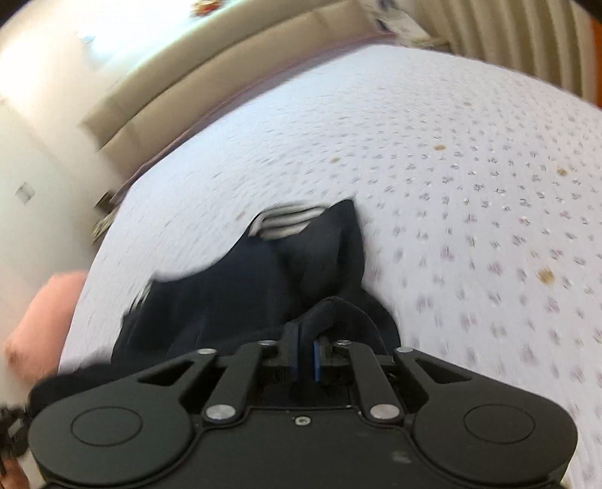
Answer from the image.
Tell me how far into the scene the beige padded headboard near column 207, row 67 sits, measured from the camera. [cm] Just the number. 128.1
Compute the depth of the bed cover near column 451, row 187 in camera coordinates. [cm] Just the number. 37.4
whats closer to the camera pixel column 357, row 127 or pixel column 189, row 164 pixel column 357, row 127
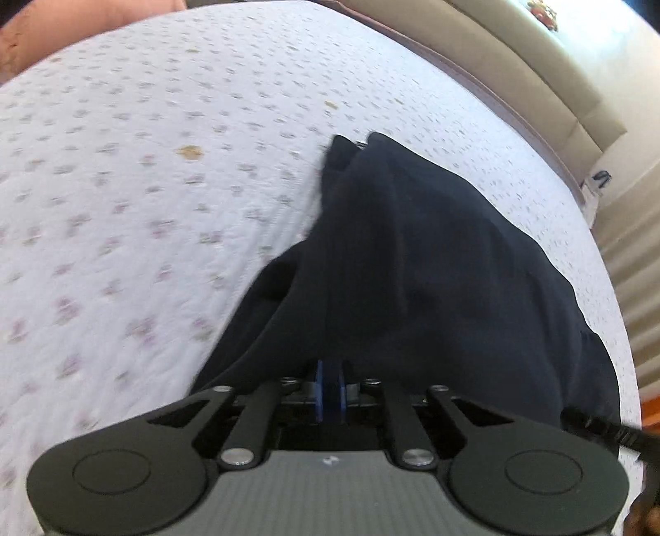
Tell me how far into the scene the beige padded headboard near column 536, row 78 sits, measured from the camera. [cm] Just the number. 100.9
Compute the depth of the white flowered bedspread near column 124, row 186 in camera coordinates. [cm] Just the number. 19.4
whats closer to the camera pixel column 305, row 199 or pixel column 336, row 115 pixel column 305, row 199
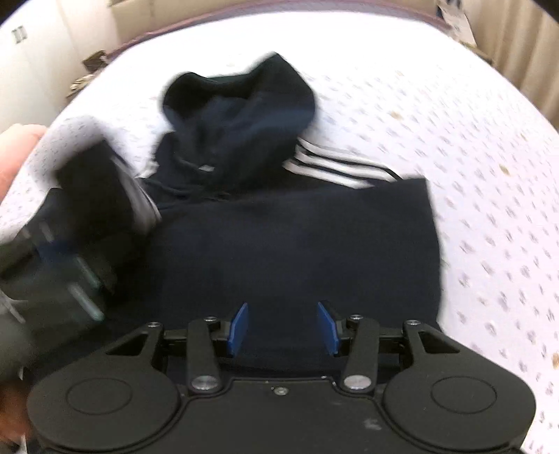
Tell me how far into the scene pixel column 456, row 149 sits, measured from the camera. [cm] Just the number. 32.0
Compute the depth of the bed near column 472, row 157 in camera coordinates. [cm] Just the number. 31.2
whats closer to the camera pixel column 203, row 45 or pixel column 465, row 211 pixel column 465, row 211
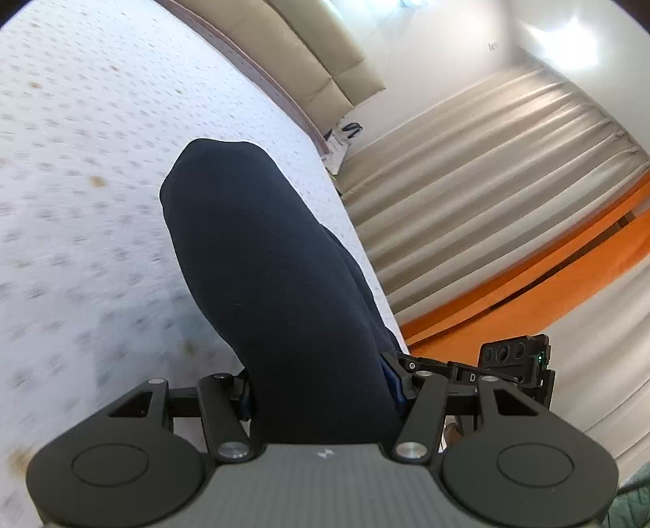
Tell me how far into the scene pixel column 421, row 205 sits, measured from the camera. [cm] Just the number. 181.0
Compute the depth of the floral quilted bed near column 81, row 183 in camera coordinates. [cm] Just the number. 23.7
